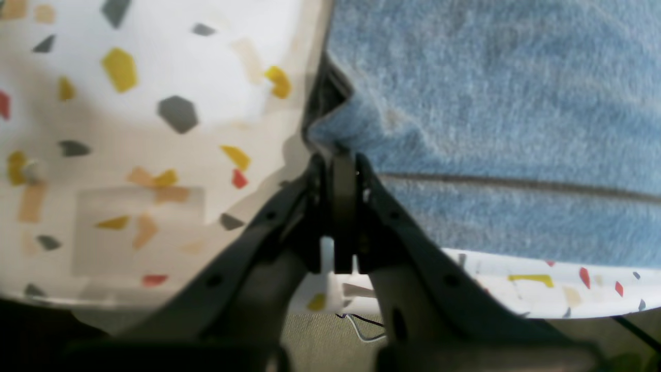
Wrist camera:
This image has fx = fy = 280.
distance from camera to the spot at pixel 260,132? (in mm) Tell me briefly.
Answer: Around 117 mm.
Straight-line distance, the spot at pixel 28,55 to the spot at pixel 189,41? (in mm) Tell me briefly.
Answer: My estimate is 55 mm.
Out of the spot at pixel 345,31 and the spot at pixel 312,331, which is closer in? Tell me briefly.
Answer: The spot at pixel 345,31.
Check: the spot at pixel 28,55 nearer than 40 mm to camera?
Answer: No
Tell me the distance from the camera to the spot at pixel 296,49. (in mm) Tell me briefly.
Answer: I'd estimate 114 mm.
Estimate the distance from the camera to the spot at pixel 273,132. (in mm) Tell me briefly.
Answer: 119 mm from the camera.
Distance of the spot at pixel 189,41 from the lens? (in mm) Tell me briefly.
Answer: It's 104 mm away.
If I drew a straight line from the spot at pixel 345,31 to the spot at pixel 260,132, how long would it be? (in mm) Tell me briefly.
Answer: I get 56 mm.
